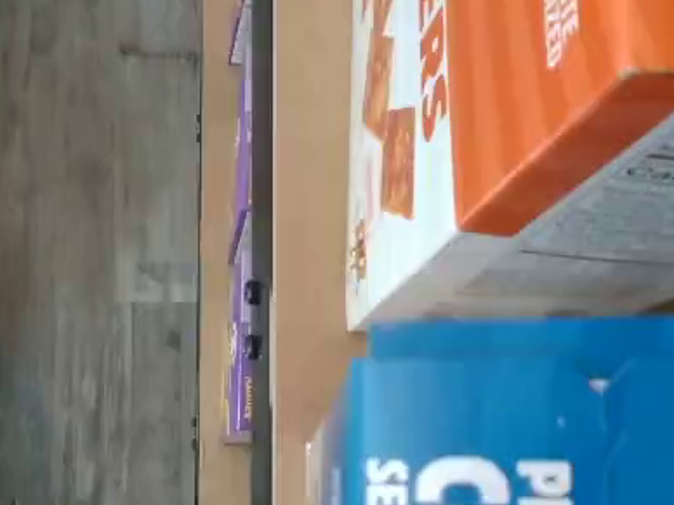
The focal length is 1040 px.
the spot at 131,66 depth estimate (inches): 44
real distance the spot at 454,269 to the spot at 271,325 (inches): 4
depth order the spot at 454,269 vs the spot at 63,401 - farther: spot at 63,401
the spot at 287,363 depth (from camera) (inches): 13
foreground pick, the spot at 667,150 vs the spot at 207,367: spot at 667,150
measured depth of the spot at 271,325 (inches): 13
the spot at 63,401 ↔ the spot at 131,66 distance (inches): 14
